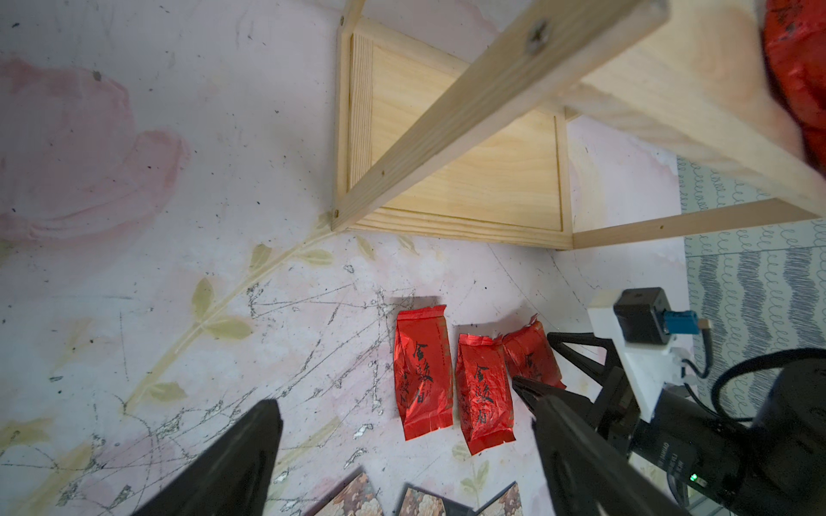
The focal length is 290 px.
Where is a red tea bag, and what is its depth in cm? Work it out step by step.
Location: (423, 348)
Endpoints: (395, 375), (451, 370)
Span in pixels = sqrt((451 - 395)^2 + (375 - 370)^2) = 56 px
Real span: about 5.3 cm
Distance from the camera = focal length * real span / span in pixels = 290 * 5.3 / 56 = 27.4 cm
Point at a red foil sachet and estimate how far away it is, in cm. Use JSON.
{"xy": [529, 353], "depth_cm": 31.1}
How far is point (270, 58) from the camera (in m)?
0.242
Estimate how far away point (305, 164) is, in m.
0.247
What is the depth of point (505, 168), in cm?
32.7
